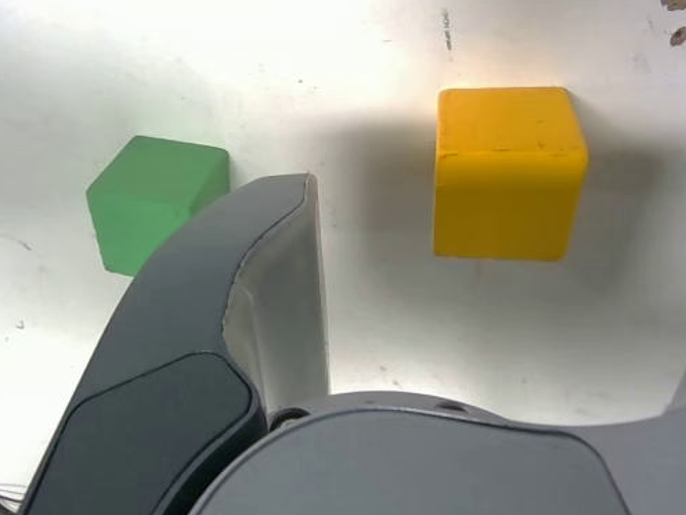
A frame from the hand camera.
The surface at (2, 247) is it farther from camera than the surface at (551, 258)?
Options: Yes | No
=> Yes
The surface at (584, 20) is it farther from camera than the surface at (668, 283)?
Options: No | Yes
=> No
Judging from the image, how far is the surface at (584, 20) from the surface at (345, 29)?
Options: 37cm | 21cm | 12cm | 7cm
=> 7cm
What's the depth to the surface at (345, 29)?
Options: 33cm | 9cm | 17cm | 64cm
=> 17cm
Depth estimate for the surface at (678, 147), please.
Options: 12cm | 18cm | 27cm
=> 18cm
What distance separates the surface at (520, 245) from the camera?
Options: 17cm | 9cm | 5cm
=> 17cm
